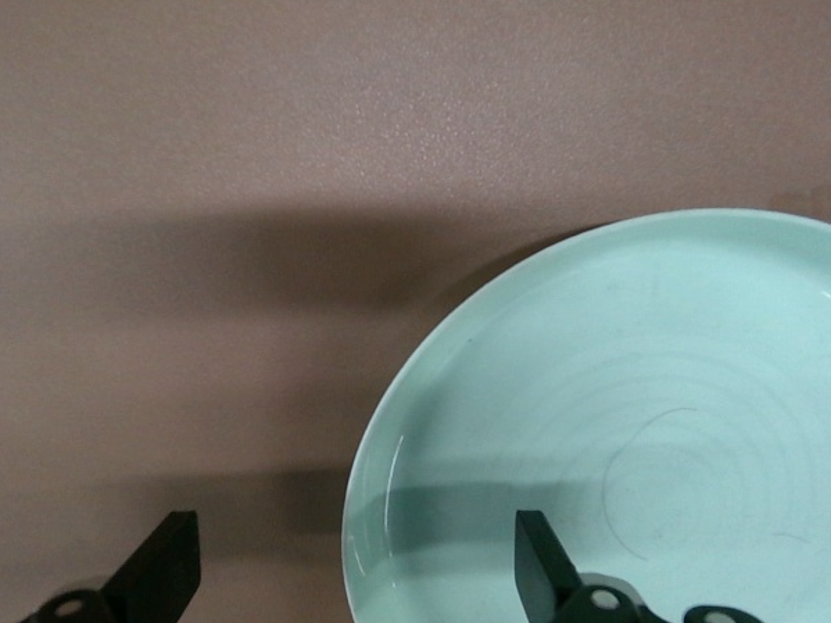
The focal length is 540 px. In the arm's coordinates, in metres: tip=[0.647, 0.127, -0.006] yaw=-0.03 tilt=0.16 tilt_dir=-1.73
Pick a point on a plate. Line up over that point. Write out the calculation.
Plate: pixel (629, 389)
Spot straight below the gripper: (357, 523)
Gap right in the image ≈ 0.079 m
Gap up in the image ≈ 0.043 m
Image right, in the arm's axes = (cos(yaw), sin(yaw)) = (cos(-0.03), sin(-0.03)) = (1.000, -0.030)
Image up, in the arm's axes = (-sin(yaw), cos(yaw)) = (0.030, 1.000)
Move = gap right × image right + gap up × image up = 0.079 × (1.000, -0.030) + 0.043 × (0.030, 1.000) = (0.080, 0.041) m
Goal = tip + move = (0.647, 0.127) + (0.080, 0.041) = (0.727, 0.168) m
Distance to move = √(0.080² + 0.041²) = 0.090 m
Lined up already (within 0.02 m)? 0.090 ≥ 0.02, so no
